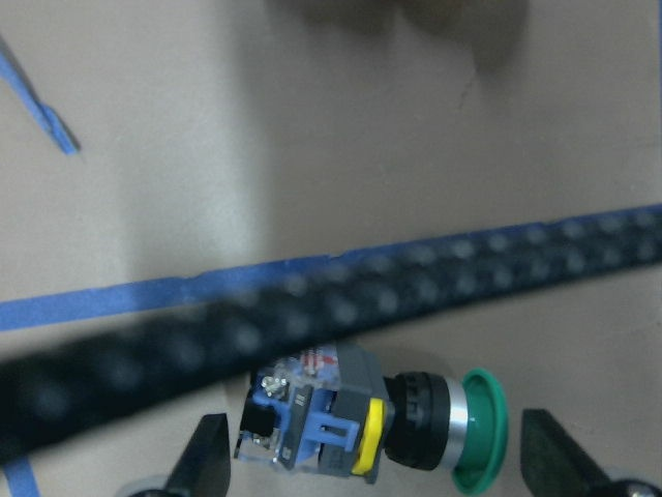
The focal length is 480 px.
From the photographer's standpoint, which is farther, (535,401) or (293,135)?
(535,401)

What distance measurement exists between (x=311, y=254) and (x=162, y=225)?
5.0cm

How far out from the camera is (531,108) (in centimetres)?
15.6

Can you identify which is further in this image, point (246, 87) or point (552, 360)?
point (552, 360)

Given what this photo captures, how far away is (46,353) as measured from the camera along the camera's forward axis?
6.12 inches

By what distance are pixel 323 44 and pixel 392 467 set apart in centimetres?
15.1

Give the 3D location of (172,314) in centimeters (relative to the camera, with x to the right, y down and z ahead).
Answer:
(-5.5, 2.2, 16.2)

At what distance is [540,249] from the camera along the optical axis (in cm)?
16.5

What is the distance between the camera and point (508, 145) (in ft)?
0.518

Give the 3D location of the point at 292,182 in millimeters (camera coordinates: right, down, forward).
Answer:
(-14, -22, 157)

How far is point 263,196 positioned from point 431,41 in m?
0.072

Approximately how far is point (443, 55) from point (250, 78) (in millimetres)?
61

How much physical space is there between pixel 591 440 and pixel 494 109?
0.128 m

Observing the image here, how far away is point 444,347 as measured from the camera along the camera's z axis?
0.561ft

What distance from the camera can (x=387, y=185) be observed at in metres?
0.158

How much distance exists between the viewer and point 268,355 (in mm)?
145

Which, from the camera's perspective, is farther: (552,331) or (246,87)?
(552,331)

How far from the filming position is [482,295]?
0.168 m

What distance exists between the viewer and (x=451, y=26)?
15.0cm

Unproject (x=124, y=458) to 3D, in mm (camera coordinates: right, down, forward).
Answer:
(-75, 74, 172)

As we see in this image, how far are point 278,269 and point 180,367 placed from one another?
4.4 cm
